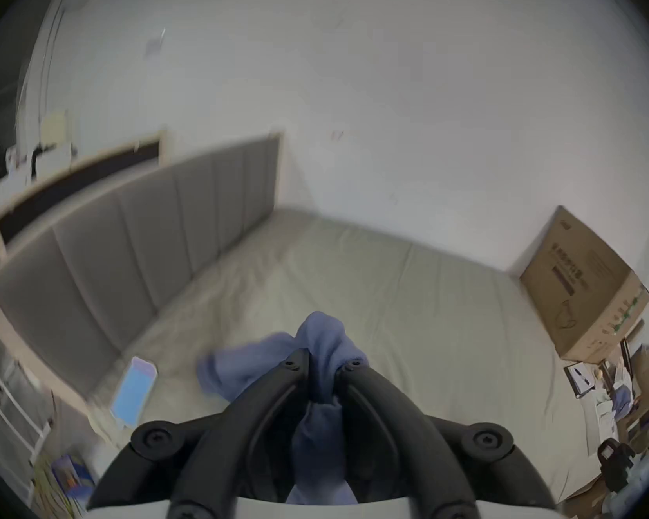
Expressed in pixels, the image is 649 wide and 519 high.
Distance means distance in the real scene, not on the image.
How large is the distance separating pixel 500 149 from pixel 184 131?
1715mm

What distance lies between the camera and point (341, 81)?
0.767 m

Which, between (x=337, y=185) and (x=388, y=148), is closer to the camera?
(x=388, y=148)

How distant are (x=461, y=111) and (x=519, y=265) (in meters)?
0.923

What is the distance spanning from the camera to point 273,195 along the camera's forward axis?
105.4cm

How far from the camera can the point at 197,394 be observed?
0.366 m

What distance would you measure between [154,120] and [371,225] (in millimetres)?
1576

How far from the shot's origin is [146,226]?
15.54 inches

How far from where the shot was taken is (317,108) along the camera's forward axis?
33.87 inches

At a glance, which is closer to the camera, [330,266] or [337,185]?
[330,266]

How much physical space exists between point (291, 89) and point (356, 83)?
0.991 ft

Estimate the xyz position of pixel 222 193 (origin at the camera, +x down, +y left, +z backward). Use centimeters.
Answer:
(-21.1, 32.9, -65.2)

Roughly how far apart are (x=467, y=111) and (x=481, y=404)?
108.3 centimetres

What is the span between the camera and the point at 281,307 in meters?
0.610

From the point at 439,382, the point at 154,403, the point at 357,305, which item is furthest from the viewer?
the point at 357,305

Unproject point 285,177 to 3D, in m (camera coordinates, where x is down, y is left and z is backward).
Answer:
(-0.419, 0.199, -1.083)

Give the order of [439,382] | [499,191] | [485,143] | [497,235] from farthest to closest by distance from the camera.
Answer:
1. [497,235]
2. [499,191]
3. [485,143]
4. [439,382]

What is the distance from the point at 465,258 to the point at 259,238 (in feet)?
3.455

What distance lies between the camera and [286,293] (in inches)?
25.90

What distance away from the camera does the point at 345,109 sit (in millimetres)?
837

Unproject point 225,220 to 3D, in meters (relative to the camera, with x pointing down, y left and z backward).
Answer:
(-0.133, 0.342, -0.713)

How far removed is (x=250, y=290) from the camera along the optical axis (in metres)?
0.641
